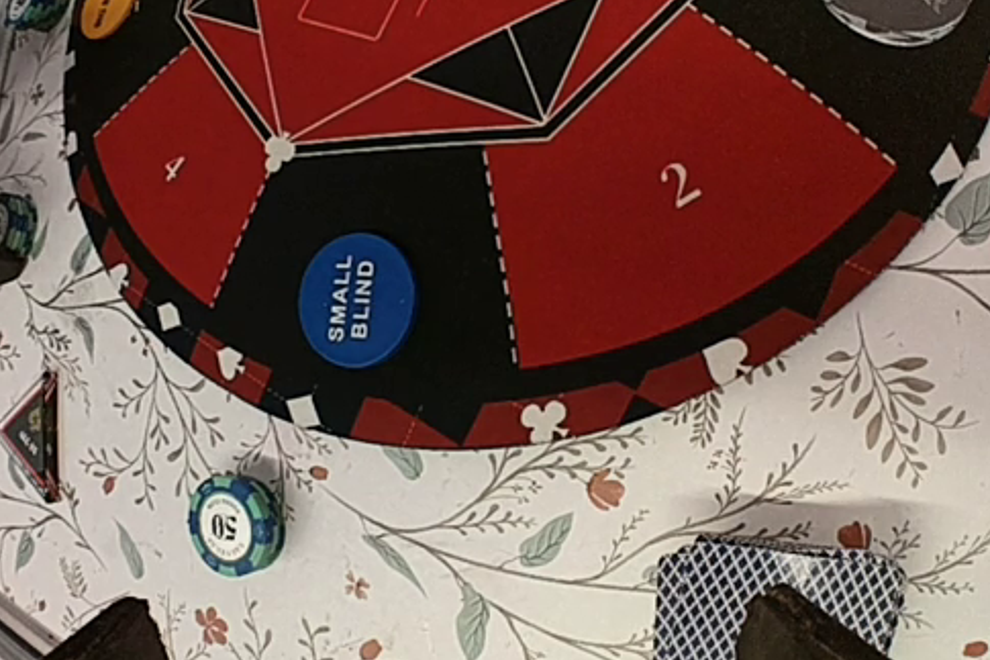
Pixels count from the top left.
Suppose the picture is mirrored top-to-bottom. Is the blue round button near (356, 289) then to the left or right of the triangle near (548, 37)? left
Which way in the image would the blue round button near (356, 289) need to slide to cover the triangle, right or left? right
If y counts upward from the bottom of the image, does max(y of the blue round button near (356, 289), y of the triangle) equal the y of the blue round button near (356, 289)? no
